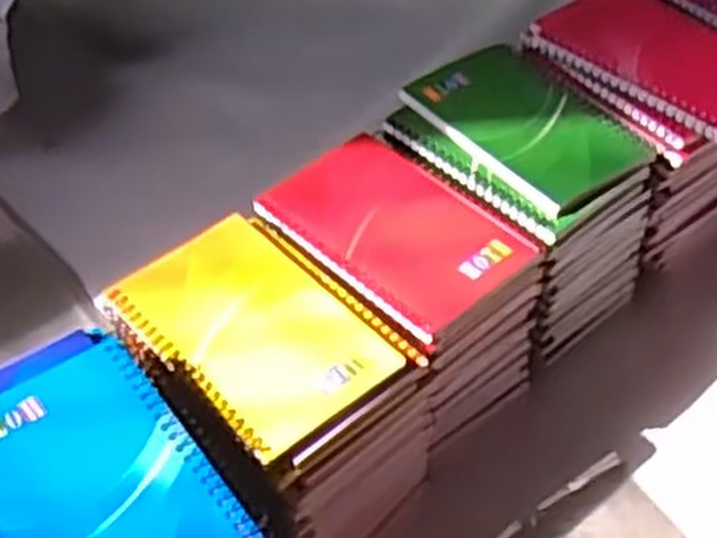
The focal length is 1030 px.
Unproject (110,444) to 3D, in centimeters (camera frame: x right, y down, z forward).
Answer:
(-10.1, 7.2, 43.0)

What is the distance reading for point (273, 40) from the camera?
81.2 centimetres

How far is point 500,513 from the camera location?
0.544 metres

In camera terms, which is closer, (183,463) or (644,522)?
(183,463)

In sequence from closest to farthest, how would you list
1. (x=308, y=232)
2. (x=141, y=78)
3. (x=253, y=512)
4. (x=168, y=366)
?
(x=253, y=512) < (x=168, y=366) < (x=308, y=232) < (x=141, y=78)

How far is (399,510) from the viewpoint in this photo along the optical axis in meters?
0.542

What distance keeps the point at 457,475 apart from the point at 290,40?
0.398 meters

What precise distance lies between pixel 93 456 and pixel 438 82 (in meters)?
0.298

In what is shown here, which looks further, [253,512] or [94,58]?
[94,58]

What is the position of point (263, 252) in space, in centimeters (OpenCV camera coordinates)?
(-4.7, -0.8, 52.4)

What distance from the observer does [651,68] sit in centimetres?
58.5

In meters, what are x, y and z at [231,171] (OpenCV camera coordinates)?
(-0.088, -0.068, 0.736)

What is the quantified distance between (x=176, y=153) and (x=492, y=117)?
0.261 m

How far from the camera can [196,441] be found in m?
0.427

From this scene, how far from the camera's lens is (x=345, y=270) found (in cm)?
51.6

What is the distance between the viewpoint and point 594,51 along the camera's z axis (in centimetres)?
59.7

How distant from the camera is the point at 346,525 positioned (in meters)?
0.503

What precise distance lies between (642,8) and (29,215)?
16.49 inches

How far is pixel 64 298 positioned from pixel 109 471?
0.245 m

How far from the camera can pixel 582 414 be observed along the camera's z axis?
58.1 cm

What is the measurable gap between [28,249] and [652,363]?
1.295 ft

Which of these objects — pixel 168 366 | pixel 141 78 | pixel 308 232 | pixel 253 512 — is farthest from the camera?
pixel 141 78

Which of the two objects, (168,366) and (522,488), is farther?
(522,488)
